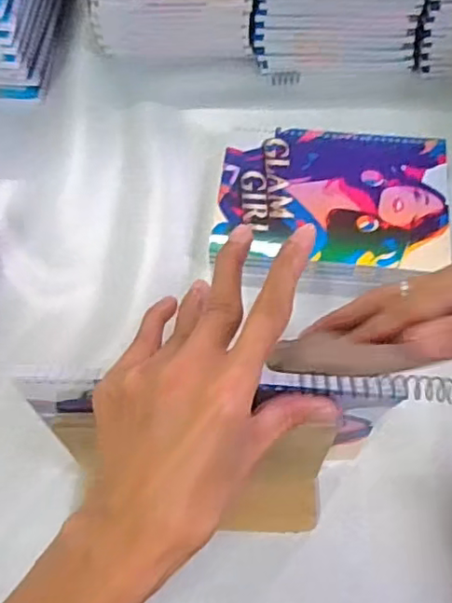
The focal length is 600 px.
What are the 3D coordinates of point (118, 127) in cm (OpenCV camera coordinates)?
(-10.4, -16.8, 59.9)

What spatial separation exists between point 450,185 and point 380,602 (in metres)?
0.368

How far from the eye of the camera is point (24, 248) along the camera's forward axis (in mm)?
533

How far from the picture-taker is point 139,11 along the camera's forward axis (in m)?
0.602

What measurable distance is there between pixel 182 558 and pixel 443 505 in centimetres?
24.1

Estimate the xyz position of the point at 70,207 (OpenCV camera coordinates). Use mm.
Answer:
(-142, -85, 558)

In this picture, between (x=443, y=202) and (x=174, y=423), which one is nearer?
(x=174, y=423)

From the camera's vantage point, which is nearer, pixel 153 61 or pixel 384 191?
pixel 384 191

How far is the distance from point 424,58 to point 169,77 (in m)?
0.256

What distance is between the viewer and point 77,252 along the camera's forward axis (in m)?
0.530

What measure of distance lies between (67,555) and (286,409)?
120 millimetres

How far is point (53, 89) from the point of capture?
0.642m

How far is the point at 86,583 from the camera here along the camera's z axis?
24.6cm

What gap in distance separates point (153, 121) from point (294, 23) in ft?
0.546

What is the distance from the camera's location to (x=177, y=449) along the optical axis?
9.74 inches

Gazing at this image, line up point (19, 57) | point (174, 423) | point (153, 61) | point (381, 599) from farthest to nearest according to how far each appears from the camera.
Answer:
1. point (153, 61)
2. point (19, 57)
3. point (381, 599)
4. point (174, 423)

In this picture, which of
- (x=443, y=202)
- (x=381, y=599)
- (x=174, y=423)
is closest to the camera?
(x=174, y=423)

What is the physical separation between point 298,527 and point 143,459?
0.195m

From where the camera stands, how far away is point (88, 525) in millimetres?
254

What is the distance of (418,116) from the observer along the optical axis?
0.595m

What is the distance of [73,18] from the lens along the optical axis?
0.682m

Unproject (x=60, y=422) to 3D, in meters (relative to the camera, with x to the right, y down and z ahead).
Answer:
(-0.094, 0.069, 0.338)

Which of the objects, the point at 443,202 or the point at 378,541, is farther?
the point at 443,202
